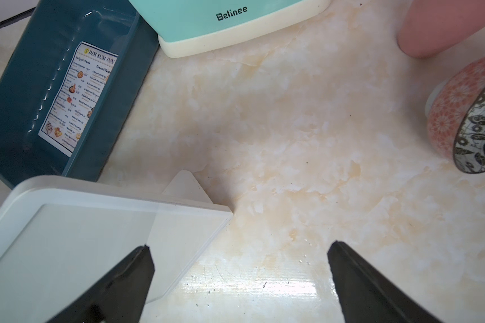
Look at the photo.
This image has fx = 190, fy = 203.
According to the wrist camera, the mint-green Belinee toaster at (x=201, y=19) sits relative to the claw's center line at 12.2 centimeters up.
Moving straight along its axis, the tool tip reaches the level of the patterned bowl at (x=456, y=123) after 10.1 centimeters.
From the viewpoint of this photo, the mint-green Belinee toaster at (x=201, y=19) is 27.1 centimeters away.
